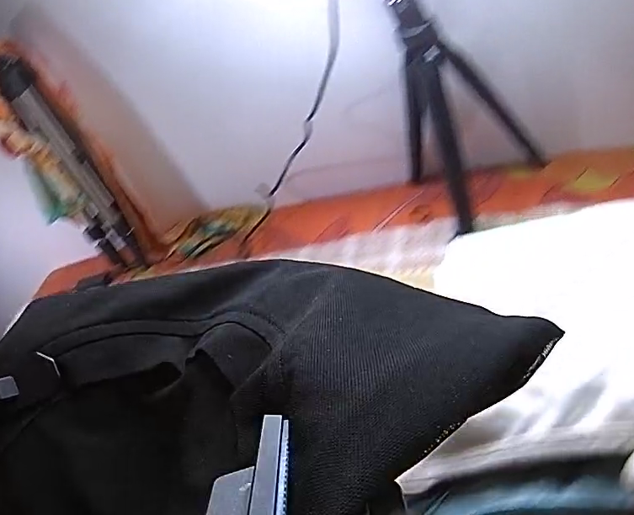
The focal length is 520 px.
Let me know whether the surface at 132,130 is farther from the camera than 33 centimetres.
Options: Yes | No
Yes
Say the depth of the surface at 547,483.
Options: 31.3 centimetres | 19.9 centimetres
19.9 centimetres
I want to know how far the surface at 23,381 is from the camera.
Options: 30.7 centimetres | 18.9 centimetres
18.9 centimetres
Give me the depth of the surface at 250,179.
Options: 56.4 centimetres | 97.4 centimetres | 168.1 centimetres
56.4 centimetres
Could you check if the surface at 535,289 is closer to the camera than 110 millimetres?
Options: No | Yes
No
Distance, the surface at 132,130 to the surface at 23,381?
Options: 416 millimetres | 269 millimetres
416 millimetres
